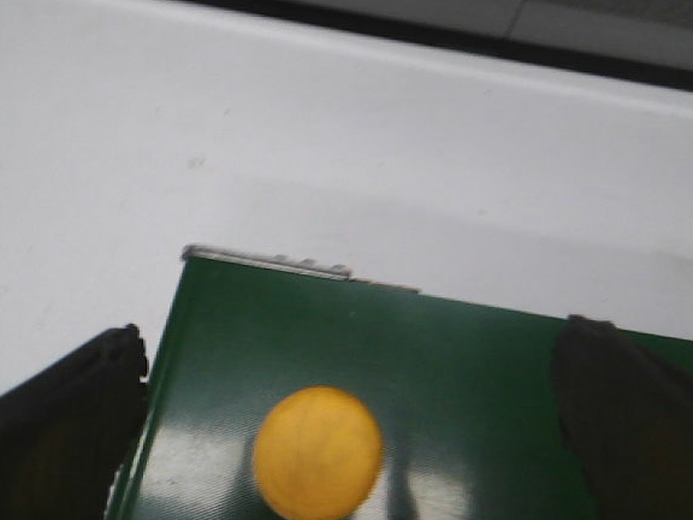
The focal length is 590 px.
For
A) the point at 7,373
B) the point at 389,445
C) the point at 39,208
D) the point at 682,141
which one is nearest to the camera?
the point at 389,445

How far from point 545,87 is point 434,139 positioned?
3.53 inches

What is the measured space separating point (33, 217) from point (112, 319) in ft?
0.265

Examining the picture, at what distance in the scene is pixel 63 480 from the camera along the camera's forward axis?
7.9 cm

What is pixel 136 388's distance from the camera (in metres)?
0.100

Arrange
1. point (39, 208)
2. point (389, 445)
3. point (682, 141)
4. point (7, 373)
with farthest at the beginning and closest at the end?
point (682, 141)
point (39, 208)
point (7, 373)
point (389, 445)

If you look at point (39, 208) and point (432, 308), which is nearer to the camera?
point (432, 308)

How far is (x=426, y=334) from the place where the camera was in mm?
264

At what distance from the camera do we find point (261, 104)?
1.247 feet

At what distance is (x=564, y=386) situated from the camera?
10.2 cm

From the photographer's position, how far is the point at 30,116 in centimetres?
36.8

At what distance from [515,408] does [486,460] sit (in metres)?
0.025

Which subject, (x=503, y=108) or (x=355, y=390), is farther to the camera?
(x=503, y=108)

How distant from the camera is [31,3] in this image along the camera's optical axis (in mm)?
398

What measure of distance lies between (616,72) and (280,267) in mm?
286

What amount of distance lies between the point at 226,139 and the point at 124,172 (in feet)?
0.212

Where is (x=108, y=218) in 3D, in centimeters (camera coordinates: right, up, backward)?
(-13.9, 2.4, -34.7)

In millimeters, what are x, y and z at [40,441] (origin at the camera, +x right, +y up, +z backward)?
(-37, -22, -73)

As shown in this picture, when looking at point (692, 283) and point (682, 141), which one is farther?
point (682, 141)

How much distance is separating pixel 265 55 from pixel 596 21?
214 mm

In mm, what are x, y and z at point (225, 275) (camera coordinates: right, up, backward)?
(-55, -7, -267)

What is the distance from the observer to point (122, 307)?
1.082 feet

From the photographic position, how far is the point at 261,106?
37.9cm
